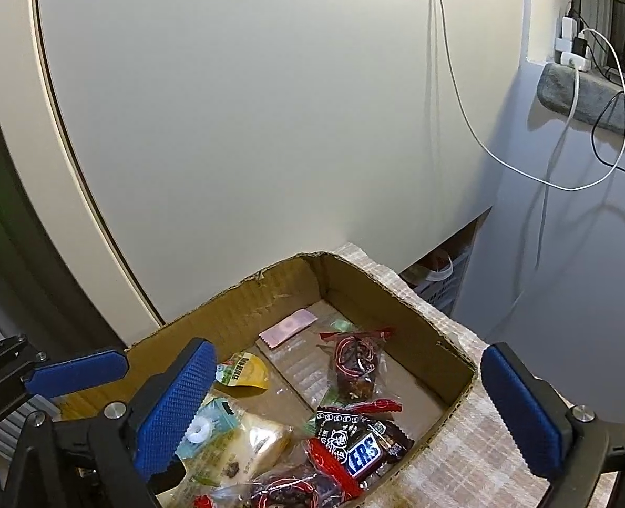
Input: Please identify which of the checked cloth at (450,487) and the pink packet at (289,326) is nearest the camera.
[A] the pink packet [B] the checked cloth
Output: B
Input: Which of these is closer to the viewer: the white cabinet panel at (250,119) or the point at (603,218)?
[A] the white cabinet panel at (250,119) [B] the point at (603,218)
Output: A
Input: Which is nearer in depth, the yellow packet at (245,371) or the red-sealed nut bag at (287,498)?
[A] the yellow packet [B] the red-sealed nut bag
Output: B
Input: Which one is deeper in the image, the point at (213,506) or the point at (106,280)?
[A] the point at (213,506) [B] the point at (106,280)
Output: B
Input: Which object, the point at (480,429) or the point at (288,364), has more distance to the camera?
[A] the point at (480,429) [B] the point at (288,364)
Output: B
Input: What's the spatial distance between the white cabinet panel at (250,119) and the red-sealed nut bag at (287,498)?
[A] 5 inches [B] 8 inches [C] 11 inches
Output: C
